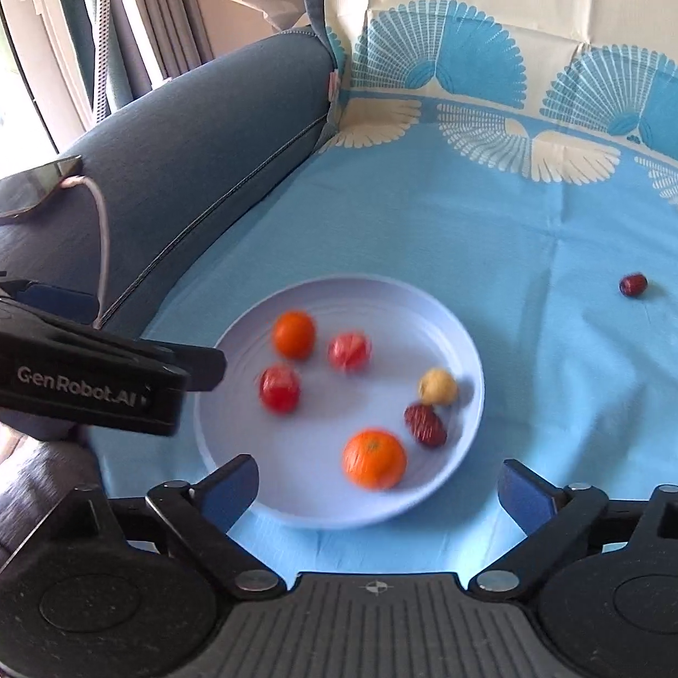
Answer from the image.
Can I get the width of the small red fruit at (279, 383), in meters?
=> Something like 0.03 m.
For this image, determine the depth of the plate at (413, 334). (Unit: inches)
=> The depth is 12 in.
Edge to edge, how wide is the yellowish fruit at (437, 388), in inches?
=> roughly 1 in
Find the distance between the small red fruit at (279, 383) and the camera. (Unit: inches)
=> Its depth is about 11 in.
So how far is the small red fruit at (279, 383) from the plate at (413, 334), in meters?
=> Around 0.11 m.
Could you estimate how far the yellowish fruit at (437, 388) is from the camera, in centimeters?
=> 27 cm from the camera.
